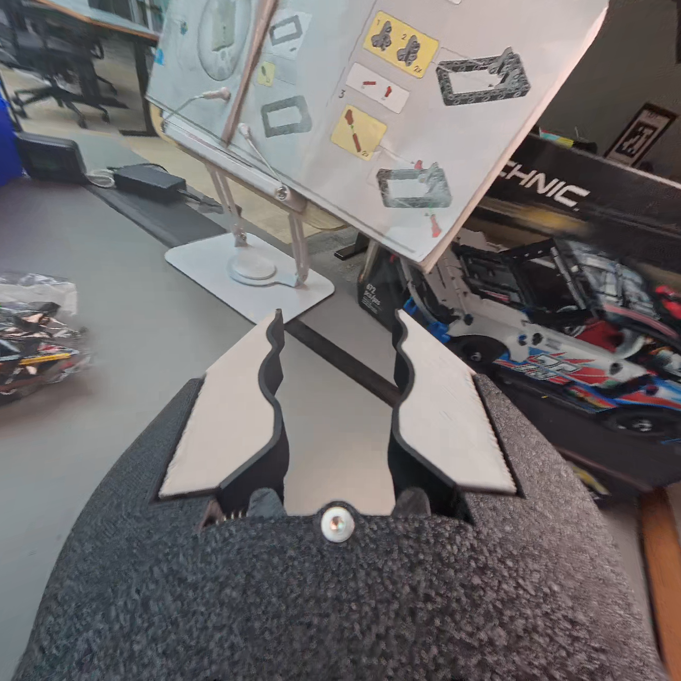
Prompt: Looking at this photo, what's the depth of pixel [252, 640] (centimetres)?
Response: around 3.9 cm

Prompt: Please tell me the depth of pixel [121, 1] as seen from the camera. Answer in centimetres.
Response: around 453.0 cm

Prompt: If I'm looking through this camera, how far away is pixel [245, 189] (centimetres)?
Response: around 241.8 cm

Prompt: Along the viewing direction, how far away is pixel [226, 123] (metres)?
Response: around 0.299 m

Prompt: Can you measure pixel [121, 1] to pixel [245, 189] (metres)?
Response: around 5.328 m

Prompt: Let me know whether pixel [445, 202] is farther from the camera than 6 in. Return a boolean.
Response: true

